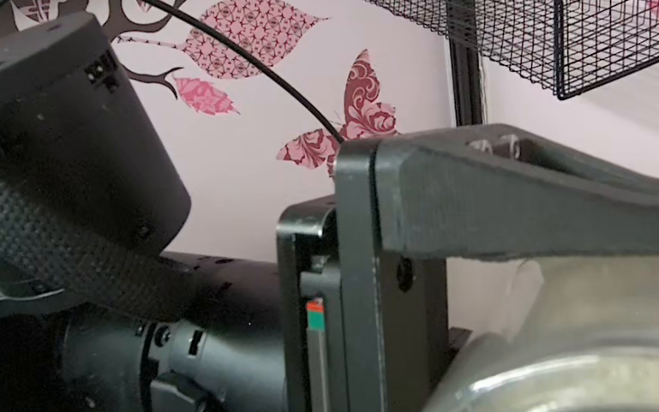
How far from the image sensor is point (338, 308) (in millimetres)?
118

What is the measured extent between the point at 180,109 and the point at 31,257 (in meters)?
0.57

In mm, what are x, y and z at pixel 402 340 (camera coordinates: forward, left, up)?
(118, -15, -25)

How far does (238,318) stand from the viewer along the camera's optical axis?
0.493 ft

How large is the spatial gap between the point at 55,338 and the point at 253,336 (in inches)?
2.86

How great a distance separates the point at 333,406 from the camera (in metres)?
0.12

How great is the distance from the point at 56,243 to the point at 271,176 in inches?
24.63

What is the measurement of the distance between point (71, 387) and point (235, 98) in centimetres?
55.7

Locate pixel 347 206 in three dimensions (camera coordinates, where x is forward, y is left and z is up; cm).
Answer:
(11.2, -0.4, 0.0)

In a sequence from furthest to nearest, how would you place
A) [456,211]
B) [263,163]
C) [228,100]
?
[263,163], [228,100], [456,211]

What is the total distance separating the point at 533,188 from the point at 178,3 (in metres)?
0.62

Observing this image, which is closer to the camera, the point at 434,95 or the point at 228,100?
the point at 228,100

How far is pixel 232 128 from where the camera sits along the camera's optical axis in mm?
725

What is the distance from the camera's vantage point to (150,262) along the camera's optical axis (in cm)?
15.8

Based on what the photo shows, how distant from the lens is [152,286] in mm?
156

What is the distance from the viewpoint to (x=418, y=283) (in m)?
0.12

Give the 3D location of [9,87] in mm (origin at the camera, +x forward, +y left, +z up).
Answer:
(142, 72, 26)

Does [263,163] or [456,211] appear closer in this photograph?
[456,211]

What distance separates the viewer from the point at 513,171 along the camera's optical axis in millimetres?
102

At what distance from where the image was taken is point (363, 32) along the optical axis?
0.73 meters

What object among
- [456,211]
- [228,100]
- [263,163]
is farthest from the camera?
[263,163]
